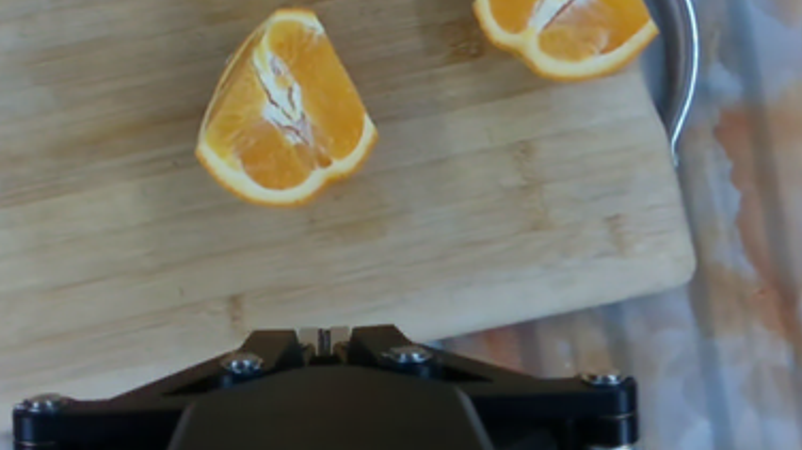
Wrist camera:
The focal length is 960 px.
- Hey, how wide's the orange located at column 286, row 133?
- 0.070 m
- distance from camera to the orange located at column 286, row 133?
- 0.394 m
